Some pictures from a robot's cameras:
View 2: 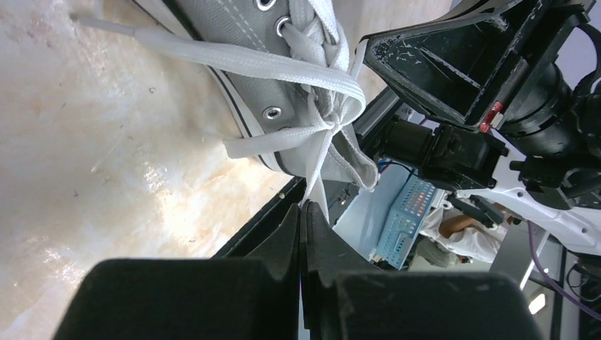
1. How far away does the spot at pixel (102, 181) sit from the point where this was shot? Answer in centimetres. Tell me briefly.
13.1 cm from the camera.
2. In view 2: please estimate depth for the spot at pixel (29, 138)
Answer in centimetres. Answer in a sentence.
The depth is 10.3 cm.
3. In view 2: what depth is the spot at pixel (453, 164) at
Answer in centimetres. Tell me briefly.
Maybe 38.5 cm.
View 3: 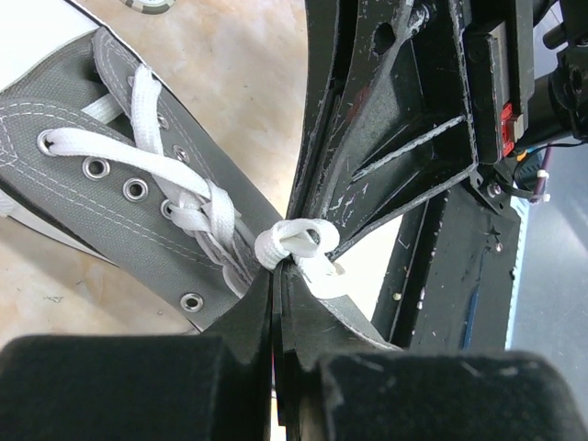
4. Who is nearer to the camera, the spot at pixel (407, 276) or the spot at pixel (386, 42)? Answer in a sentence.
I'd say the spot at pixel (386, 42).
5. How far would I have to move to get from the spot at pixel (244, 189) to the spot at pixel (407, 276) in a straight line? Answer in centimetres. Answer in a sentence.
My estimate is 19.2 cm.
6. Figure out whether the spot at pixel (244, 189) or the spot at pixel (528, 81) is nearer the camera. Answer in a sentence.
The spot at pixel (528, 81) is nearer.
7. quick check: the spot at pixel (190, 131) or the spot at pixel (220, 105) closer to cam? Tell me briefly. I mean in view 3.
Should be the spot at pixel (190, 131).
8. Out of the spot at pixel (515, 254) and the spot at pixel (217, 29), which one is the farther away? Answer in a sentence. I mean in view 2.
The spot at pixel (515, 254) is further.
